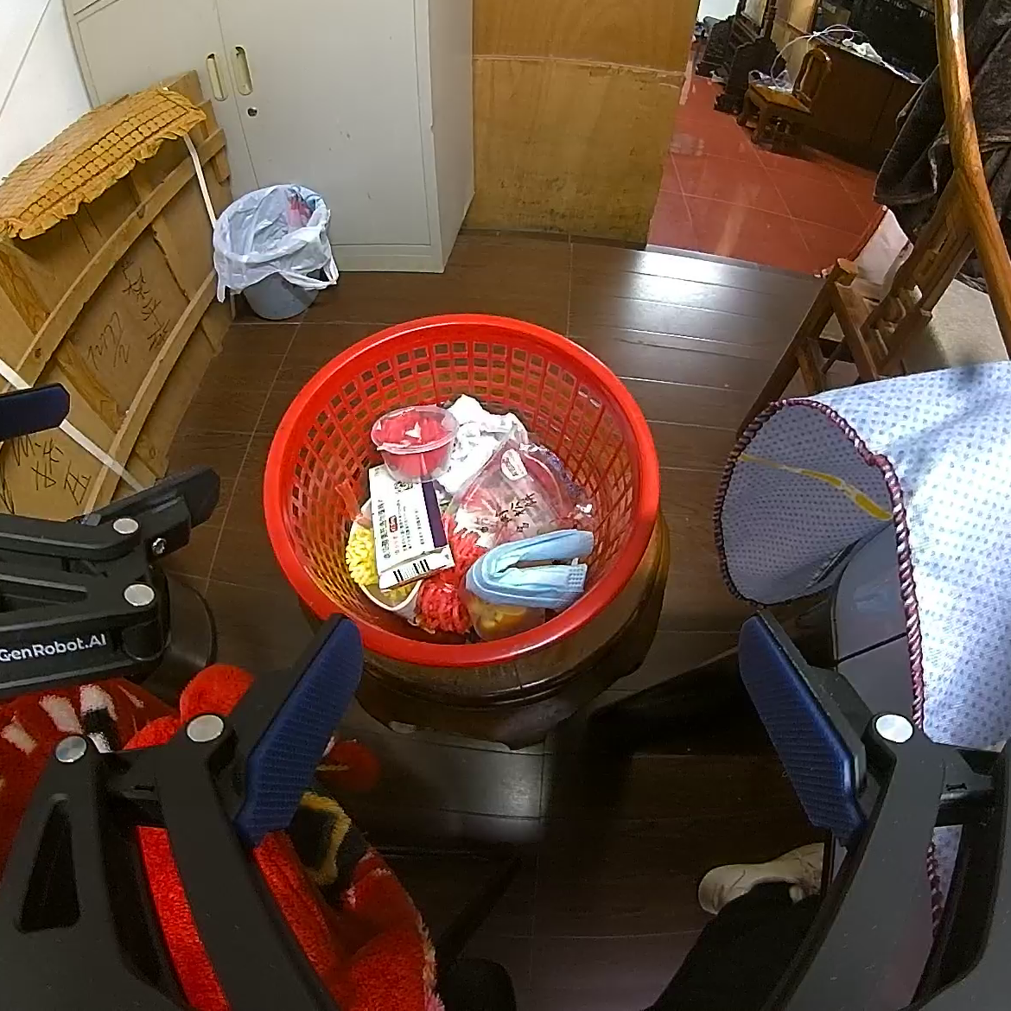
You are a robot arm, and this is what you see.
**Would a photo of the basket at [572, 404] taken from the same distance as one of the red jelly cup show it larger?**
Yes.

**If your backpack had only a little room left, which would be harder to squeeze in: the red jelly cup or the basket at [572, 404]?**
The basket.

